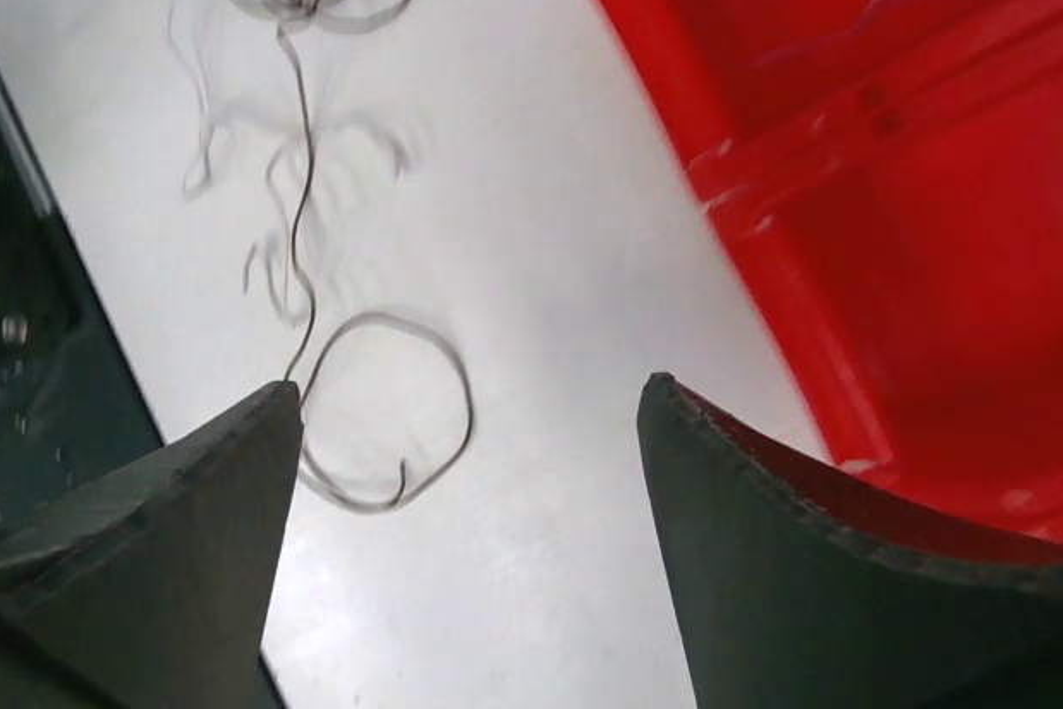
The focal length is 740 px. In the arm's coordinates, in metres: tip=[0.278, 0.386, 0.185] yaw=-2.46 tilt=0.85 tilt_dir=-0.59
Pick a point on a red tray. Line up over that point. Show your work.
Red tray: at (981, 241)
Going straight down, the gripper lands at: (595, 311)
Gap right in the picture ~ 0.140 m
Gap up in the picture ~ 0.030 m
Picture right, in the arm's axes = (cos(yaw), sin(yaw)) = (cos(-2.46), sin(-2.46)) = (-0.777, -0.630)
Picture up, in the arm's axes = (-sin(yaw), cos(yaw)) = (0.630, -0.777)
Move = gap right * picture right + gap up * picture up = 0.140 * (-0.777, -0.630) + 0.030 * (0.630, -0.777) = (-0.090, -0.112) m
Target = tip + move = (0.278, 0.386) + (-0.090, -0.112) = (0.188, 0.274) m
Length of the move = sqrt((-0.090)**2 + (-0.112)**2) = 0.144 m
Lined up before moving (within 0.02 m)? 0.144 >= 0.02, so no
